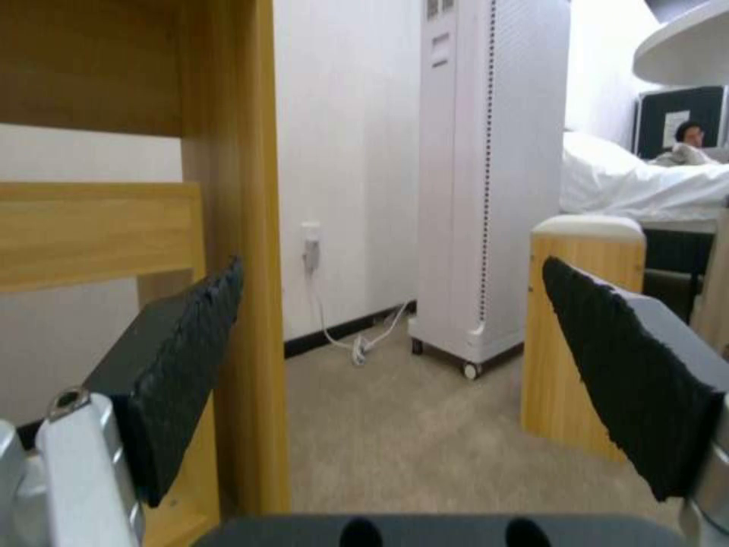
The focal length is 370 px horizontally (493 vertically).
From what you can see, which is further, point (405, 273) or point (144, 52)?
point (405, 273)

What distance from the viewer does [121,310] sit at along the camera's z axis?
1.00m

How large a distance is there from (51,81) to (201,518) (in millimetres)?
626

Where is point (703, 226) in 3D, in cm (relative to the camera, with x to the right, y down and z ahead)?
(156.8, -15.8, 168.9)

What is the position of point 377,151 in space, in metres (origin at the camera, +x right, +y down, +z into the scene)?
(0.051, -0.408, 1.657)

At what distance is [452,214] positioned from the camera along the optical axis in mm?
1234

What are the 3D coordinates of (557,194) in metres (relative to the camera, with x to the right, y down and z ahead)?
(0.746, -0.226, 1.422)

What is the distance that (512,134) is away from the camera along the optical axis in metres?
1.19

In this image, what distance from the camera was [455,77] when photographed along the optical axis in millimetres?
1173

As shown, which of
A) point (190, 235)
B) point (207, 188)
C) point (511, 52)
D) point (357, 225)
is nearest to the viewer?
point (190, 235)

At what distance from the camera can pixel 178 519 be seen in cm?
58.9

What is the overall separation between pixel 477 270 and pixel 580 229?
363 mm

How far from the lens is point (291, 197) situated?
1.40 m

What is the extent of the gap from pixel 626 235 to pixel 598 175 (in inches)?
56.69

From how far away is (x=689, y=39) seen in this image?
689 millimetres

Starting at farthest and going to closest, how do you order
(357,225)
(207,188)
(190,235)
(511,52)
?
(357,225) → (511,52) → (207,188) → (190,235)

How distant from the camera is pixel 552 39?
4.116 ft

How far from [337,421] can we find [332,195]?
74.7 cm

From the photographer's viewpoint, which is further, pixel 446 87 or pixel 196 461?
pixel 446 87

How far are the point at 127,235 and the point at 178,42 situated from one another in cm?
43.6

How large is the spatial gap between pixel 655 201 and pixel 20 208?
91.88 inches

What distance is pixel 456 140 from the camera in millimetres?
1192
